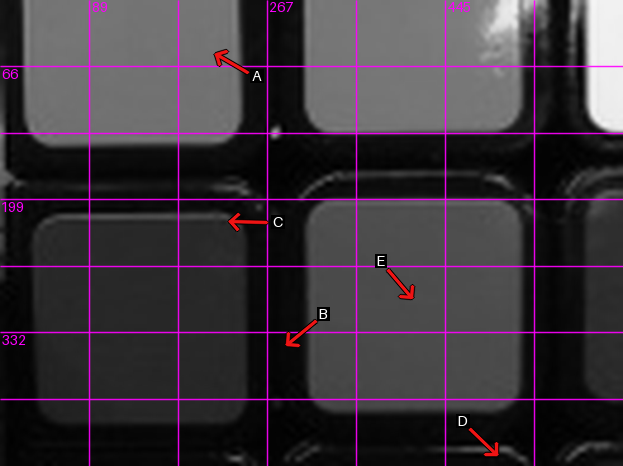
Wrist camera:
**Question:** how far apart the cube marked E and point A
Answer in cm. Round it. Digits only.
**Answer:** 2

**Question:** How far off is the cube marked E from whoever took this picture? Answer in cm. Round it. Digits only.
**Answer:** 8

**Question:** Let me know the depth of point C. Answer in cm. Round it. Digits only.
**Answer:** 8

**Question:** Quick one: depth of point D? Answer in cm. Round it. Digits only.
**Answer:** 8

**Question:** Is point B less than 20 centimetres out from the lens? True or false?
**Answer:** true

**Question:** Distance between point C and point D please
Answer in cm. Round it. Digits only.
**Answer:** 3

